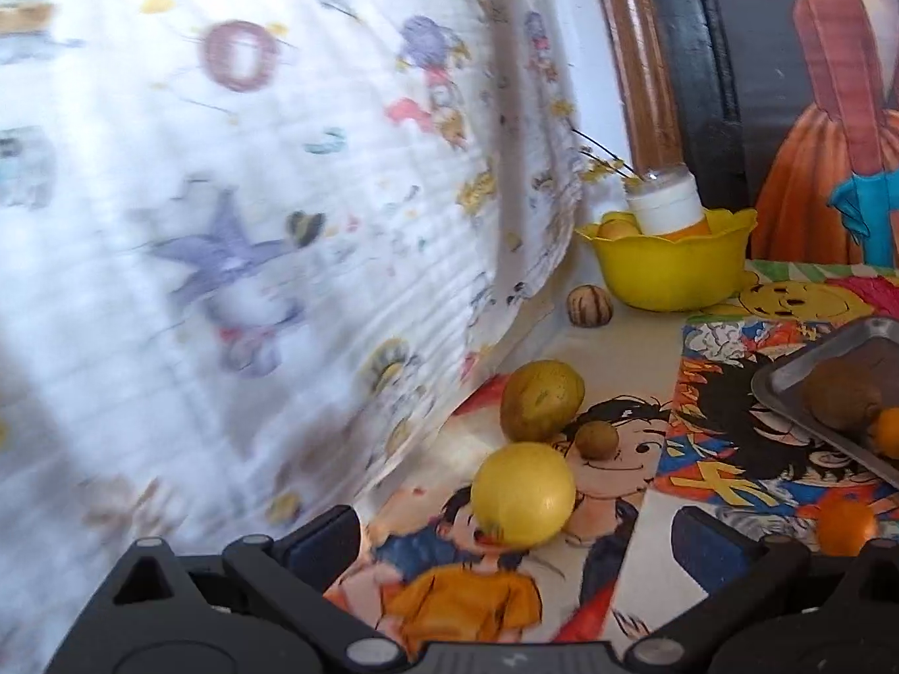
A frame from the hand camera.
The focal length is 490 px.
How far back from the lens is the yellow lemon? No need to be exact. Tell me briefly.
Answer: Looks like 24 centimeters.
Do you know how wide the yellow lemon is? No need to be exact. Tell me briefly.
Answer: It's about 6 centimeters across.
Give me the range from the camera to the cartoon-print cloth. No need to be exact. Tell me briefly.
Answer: 45 centimeters.
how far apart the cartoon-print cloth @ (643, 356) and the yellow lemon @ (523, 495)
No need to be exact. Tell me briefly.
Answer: Looks like 26 centimeters.
